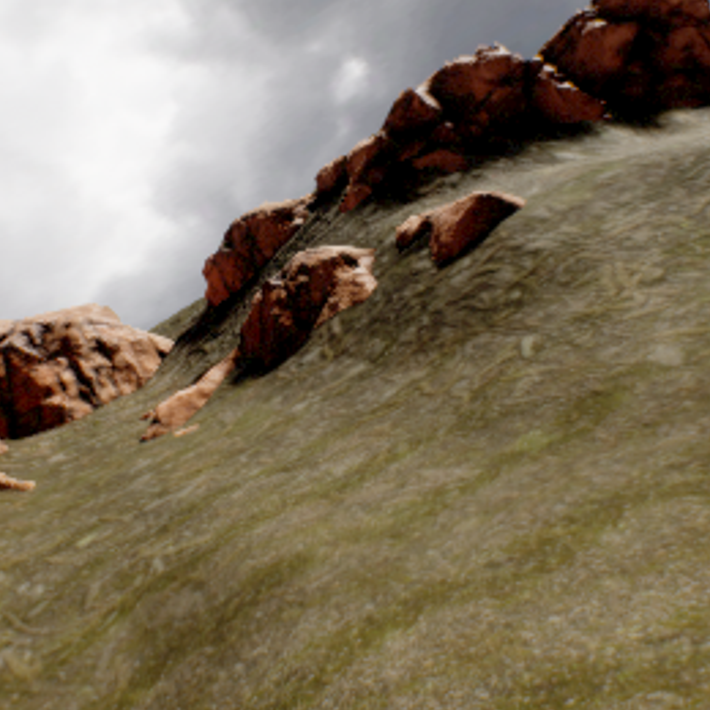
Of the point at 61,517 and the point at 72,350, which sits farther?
the point at 72,350

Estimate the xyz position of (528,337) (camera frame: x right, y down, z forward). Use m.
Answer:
(3.79, -0.51, 19.81)

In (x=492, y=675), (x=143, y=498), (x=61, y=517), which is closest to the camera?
(x=492, y=675)

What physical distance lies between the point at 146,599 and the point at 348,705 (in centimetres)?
729

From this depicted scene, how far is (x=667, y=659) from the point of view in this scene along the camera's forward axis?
27.5 feet

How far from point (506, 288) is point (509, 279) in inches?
13.2

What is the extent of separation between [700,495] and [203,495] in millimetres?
11625

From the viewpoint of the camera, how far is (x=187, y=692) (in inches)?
473

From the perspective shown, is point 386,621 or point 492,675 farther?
point 386,621

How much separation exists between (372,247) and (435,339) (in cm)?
952

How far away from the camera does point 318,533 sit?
15.0 m

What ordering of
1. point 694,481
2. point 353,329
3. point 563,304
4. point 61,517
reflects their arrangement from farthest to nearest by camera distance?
point 353,329
point 61,517
point 563,304
point 694,481

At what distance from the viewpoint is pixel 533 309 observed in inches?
837

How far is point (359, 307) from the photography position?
28.4 meters

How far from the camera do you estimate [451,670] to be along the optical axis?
31.0 feet

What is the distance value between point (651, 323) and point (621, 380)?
95.4 inches

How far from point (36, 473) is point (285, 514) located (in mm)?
17371

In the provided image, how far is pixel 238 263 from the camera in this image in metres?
44.2

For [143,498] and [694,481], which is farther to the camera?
[143,498]

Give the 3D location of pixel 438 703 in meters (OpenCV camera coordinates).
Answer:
(0.75, 3.25, 8.92)

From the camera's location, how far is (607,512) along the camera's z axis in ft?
39.4

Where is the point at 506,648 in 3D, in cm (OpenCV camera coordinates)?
(150, 292, 950)

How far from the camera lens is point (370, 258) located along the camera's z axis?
30807 millimetres
